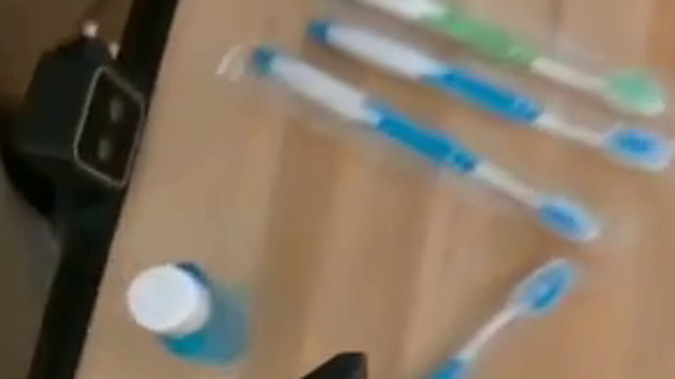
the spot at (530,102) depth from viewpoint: 35 cm
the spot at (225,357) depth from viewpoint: 33 cm
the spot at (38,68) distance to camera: 32 cm
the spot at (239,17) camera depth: 38 cm
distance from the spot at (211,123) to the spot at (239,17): 5 cm
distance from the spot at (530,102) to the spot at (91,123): 19 cm
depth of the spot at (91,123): 32 cm
